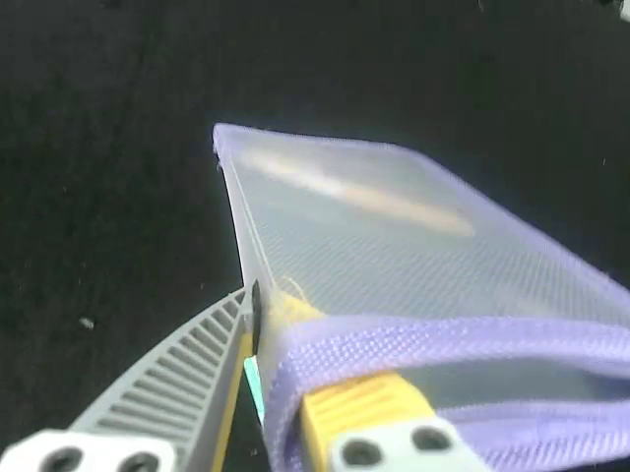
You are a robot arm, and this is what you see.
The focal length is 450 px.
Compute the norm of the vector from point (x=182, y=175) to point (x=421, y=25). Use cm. About 18.5cm
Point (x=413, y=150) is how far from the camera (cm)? About 29.2cm
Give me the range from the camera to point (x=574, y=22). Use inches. About 12.6in
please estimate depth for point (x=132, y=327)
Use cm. About 25.3cm
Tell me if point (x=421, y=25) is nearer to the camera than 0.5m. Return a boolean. True
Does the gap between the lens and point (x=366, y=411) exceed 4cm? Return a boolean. True
